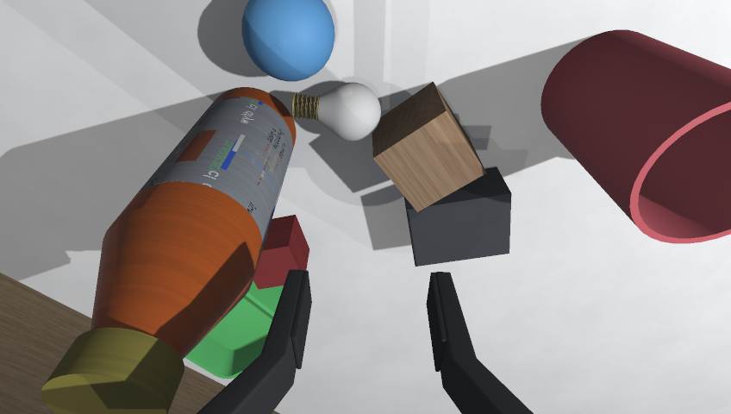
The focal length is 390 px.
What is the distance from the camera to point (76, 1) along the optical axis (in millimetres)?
195

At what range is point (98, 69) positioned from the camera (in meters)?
0.21

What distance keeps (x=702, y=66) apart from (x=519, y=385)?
34.7 centimetres

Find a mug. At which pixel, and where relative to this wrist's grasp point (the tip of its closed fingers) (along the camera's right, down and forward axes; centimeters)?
(634,122), offset (10.3, -5.8, 3.1)

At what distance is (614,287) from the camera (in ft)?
1.05

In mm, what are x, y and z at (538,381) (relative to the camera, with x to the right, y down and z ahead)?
(176, 178, 400)

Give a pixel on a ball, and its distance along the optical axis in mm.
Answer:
[288, 37], 166 mm

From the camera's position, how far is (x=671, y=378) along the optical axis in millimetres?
398

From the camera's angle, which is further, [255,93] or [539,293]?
[539,293]

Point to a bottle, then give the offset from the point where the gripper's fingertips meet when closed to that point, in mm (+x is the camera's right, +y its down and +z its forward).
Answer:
(178, 259), offset (-58, -9, -1)

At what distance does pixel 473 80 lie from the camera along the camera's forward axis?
8.64 inches

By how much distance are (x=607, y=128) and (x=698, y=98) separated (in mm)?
32

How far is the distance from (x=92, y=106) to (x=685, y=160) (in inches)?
12.56

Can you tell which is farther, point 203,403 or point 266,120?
point 203,403

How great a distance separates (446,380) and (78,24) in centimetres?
24.0

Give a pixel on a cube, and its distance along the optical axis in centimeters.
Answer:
(425, 148), 19.7 centimeters

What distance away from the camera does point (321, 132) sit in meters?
0.24

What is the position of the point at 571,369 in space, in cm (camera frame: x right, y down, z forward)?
(20.3, 16.1, 38.8)

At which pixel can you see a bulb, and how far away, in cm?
(341,110), 19.9 cm

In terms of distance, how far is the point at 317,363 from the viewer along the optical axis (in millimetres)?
379

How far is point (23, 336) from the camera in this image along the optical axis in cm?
171.2

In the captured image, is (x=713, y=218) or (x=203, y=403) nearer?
(x=713, y=218)

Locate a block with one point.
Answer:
(463,222)
